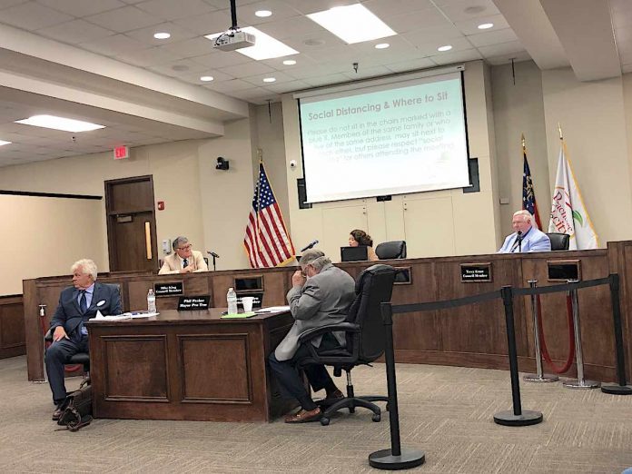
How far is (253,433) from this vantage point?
4766 millimetres

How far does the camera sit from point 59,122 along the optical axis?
10281mm

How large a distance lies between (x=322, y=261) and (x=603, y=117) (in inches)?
224

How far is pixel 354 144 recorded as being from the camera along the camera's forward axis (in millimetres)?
10383

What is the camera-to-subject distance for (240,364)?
16.7 feet

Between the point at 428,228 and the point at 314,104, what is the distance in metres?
2.38

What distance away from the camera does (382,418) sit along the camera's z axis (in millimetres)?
4906

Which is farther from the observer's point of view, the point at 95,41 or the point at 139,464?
the point at 95,41

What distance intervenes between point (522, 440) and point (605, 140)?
6068 mm

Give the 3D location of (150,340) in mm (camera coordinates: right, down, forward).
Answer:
(-1187, 738, 5414)

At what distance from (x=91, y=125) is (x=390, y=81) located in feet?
13.8

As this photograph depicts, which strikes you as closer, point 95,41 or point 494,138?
point 95,41

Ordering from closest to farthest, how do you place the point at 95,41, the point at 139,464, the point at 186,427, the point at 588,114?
the point at 139,464 → the point at 186,427 → the point at 95,41 → the point at 588,114

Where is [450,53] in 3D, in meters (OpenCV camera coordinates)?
(1.64, -2.24, 9.20)

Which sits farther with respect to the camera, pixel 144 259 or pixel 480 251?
pixel 144 259

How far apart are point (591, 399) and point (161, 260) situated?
8159mm

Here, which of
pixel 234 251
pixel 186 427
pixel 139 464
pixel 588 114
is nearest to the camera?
pixel 139 464

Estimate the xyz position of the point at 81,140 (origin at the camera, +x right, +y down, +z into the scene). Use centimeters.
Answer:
(-357, -147, 1150)

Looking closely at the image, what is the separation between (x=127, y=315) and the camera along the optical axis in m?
5.89

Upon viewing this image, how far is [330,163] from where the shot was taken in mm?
10547

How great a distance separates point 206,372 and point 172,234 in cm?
714

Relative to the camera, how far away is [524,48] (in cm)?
915

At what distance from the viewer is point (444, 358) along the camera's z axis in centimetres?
691
